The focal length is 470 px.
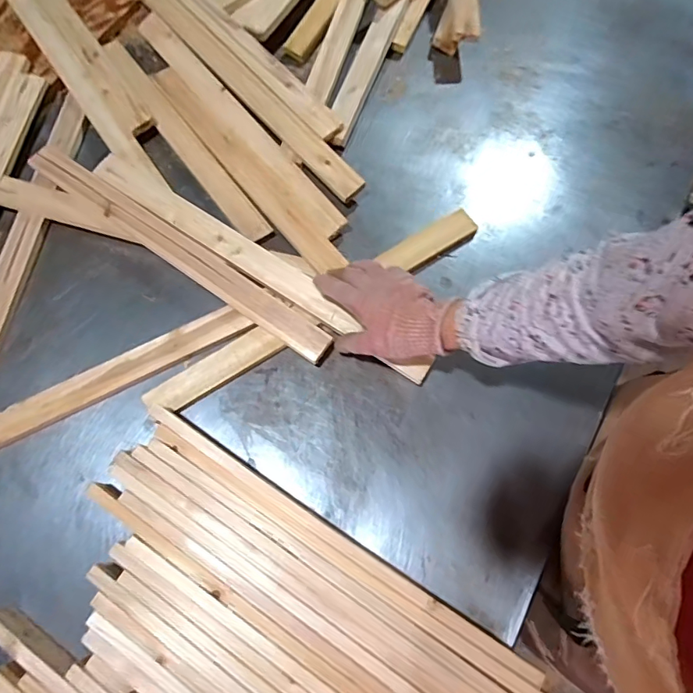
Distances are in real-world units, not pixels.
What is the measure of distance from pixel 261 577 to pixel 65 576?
0.231m

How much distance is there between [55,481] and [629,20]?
3.662 feet

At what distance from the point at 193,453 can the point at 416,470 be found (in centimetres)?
25.8

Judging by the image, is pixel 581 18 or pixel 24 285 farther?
pixel 581 18

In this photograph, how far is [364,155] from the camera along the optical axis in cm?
69.3

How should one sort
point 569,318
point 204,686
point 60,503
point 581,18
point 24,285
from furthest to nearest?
point 581,18 → point 24,285 → point 60,503 → point 204,686 → point 569,318

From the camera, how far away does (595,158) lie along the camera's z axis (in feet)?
2.317

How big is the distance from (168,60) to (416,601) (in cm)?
82.2

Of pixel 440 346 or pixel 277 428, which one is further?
pixel 277 428

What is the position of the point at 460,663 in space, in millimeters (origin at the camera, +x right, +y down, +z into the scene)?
(111, 311, 464)

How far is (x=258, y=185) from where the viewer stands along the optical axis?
0.666 metres

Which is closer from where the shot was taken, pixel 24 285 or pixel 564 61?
pixel 24 285

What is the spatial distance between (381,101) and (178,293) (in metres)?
0.428

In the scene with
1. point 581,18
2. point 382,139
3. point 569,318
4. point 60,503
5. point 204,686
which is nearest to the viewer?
point 569,318

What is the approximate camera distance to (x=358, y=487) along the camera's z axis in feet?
1.828

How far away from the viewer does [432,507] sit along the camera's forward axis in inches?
21.63

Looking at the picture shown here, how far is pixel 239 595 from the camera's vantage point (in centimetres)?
48.5

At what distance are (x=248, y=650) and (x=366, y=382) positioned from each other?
0.312 meters

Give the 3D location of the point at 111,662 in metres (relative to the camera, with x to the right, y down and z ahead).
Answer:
(-0.229, 0.308, 0.462)

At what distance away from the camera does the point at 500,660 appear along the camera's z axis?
465 millimetres

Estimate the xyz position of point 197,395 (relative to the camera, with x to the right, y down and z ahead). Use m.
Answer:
(-0.182, 0.060, 0.578)

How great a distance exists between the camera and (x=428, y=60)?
76.9 centimetres

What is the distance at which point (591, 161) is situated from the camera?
70.3 centimetres
